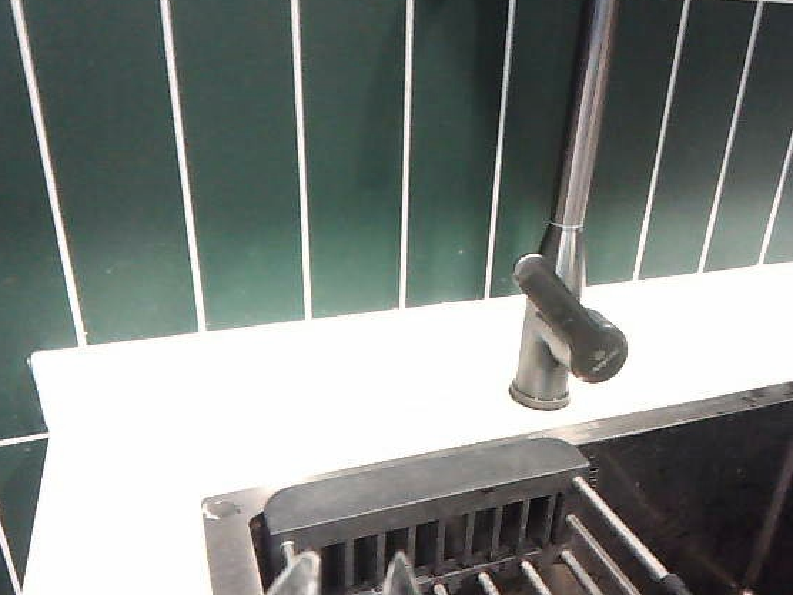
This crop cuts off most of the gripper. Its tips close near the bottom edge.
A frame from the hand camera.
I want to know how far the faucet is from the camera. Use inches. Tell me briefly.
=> Somewhere near 16.6 inches.
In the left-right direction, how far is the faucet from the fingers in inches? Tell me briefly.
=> Estimate: 4.1 inches to the right.
